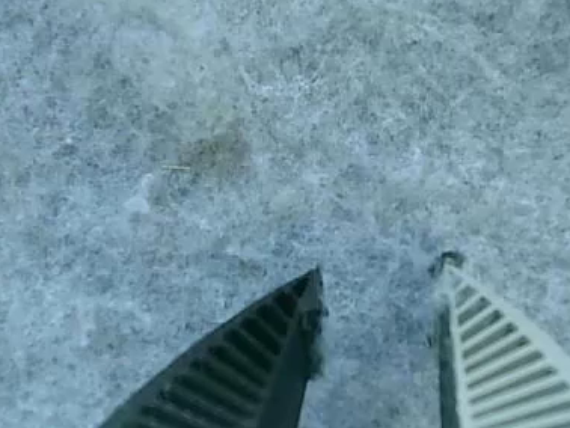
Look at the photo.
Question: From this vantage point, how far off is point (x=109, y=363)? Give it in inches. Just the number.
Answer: 5.8

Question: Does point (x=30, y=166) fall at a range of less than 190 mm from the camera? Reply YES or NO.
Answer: YES

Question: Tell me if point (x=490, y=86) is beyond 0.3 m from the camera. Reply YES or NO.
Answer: NO

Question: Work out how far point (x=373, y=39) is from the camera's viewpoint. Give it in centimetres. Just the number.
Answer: 13.3

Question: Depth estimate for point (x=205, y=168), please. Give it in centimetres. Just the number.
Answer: 14.2

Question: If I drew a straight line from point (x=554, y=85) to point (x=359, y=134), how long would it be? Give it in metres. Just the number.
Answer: 0.038

